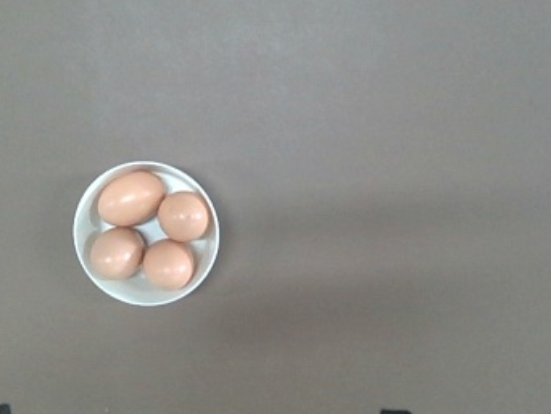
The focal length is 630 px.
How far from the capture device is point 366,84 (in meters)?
0.532

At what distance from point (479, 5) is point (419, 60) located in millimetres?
66

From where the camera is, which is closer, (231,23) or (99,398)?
(231,23)

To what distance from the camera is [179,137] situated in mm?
536

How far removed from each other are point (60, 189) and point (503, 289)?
401 millimetres

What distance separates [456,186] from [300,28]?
19.1 cm

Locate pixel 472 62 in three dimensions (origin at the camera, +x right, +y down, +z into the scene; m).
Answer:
(0.165, -0.122, 0.531)

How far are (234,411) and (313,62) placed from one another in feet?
1.058

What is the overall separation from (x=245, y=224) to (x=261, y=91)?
0.383 ft

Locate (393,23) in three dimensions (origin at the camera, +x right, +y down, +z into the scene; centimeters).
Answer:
(9.9, -15.4, 52.5)

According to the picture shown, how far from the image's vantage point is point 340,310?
0.563 metres

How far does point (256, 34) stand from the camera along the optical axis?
0.524 metres

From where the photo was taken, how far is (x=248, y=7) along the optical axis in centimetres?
52.1

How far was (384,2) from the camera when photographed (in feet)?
1.714

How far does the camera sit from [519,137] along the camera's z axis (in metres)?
0.542

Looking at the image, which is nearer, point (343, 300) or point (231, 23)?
point (231, 23)

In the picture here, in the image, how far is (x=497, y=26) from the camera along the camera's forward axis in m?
0.527

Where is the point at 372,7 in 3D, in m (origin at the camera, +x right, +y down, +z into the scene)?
(0.081, -0.167, 0.523)

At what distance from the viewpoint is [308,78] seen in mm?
531

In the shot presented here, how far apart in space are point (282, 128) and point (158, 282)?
167 millimetres
